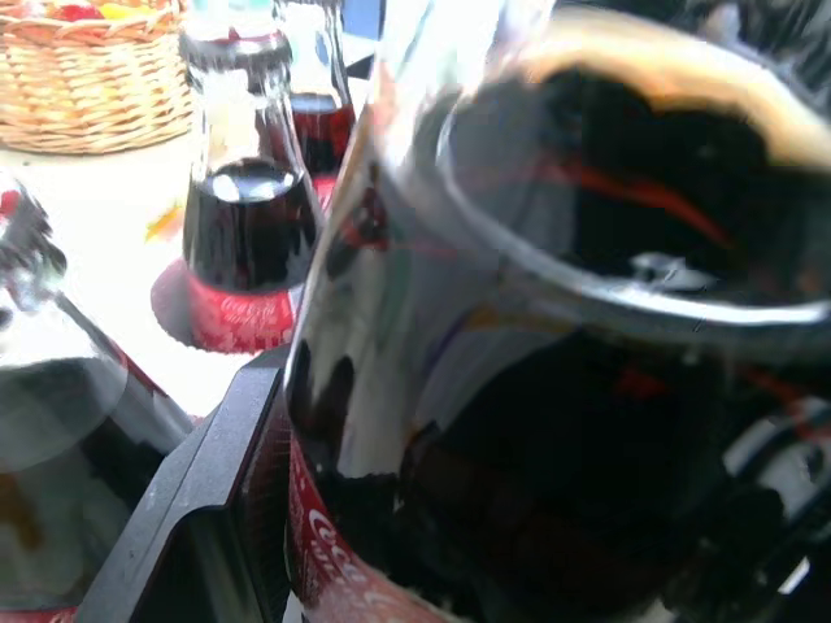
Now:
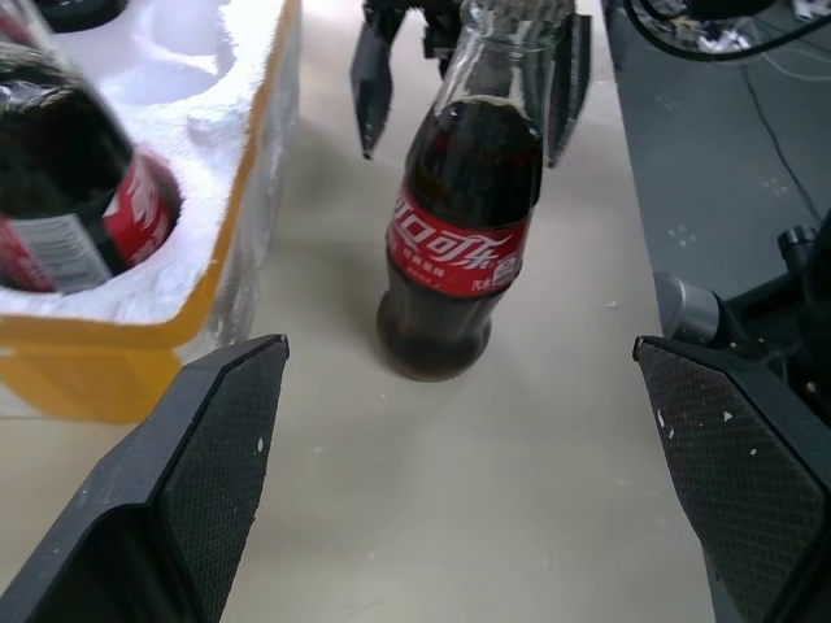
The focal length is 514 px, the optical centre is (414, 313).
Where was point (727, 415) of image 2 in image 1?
on the gripper
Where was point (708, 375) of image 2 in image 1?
on the gripper
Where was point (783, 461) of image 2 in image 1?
on the gripper
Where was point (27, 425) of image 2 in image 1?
out of view
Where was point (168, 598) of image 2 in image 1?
on the gripper
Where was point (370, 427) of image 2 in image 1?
out of view
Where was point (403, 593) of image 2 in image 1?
out of view
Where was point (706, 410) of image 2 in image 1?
on the gripper
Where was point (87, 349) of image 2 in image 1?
out of view
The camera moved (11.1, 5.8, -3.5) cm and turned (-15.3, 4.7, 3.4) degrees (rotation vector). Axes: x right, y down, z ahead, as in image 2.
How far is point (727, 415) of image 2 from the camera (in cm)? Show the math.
In image 1: it moves with the camera, so can't triangulate
Estimated depth ≈ 7.3 cm
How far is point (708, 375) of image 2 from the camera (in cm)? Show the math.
In image 1: it moves with the camera, so can't triangulate
Estimated depth ≈ 7.8 cm
